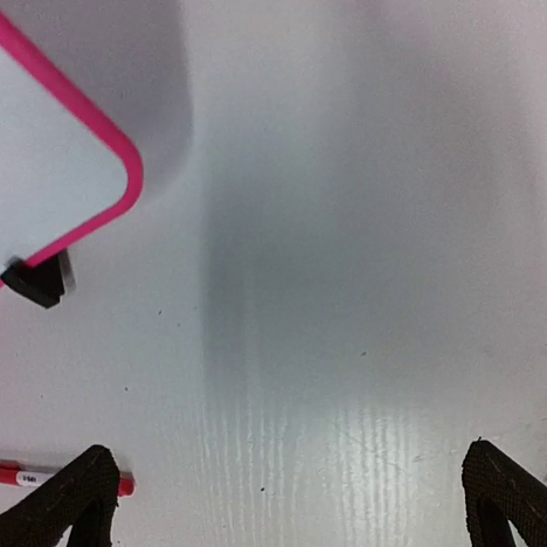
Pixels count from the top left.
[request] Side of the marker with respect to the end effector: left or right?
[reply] left
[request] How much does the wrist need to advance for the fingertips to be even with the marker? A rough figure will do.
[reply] 61 mm
